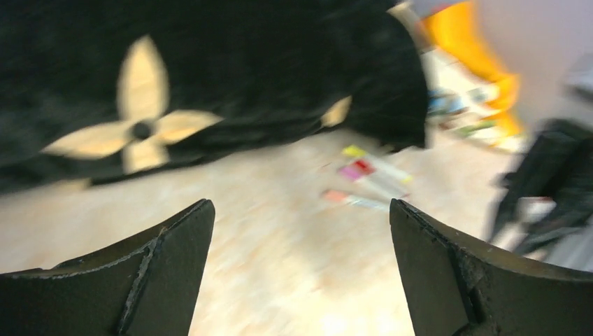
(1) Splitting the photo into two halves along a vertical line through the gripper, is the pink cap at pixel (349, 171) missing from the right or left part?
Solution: left
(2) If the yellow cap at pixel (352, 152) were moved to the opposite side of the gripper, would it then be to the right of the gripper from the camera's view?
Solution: no
